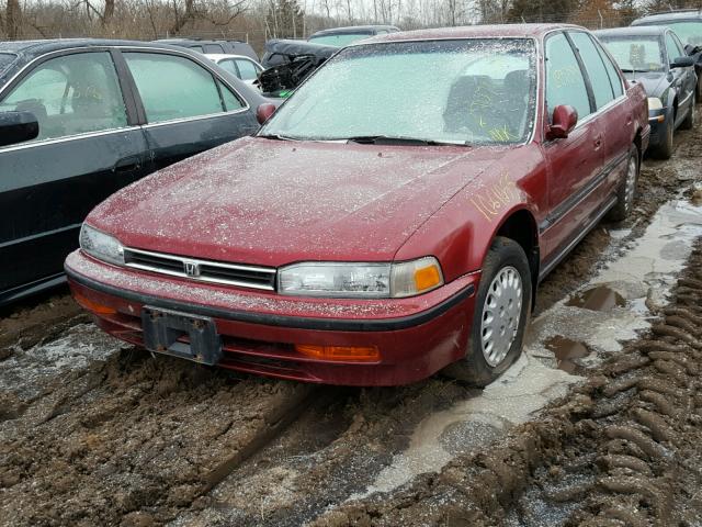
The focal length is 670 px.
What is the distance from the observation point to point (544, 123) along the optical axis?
3502 millimetres

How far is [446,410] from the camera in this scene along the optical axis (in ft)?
9.52

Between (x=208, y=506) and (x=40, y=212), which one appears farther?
(x=40, y=212)

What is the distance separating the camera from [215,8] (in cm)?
2897

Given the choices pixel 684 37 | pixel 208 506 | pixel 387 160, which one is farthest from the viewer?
pixel 684 37

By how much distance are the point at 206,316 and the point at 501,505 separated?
4.20 ft

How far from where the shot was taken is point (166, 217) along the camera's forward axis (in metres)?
2.87

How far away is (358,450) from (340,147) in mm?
1594

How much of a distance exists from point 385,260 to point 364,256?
8 cm

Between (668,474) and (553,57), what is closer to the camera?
(668,474)

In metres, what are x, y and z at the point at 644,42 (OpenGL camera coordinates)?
(3.76, 2.83, -8.61)

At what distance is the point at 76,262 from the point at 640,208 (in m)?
4.84

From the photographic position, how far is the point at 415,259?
2484mm

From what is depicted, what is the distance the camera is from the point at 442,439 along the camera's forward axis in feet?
8.82

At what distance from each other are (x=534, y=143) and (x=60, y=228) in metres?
2.69

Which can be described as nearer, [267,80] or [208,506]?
[208,506]

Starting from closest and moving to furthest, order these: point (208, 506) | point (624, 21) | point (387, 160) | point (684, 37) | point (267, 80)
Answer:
point (208, 506) → point (387, 160) → point (267, 80) → point (684, 37) → point (624, 21)

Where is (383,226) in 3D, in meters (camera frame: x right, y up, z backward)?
(0.12, 0.14, -2.56)

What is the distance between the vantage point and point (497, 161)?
314 centimetres

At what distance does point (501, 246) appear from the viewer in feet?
9.79

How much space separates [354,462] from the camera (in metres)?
2.55

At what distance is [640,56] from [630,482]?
296 inches

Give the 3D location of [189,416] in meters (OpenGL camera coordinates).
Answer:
(-0.68, -0.64, -2.81)
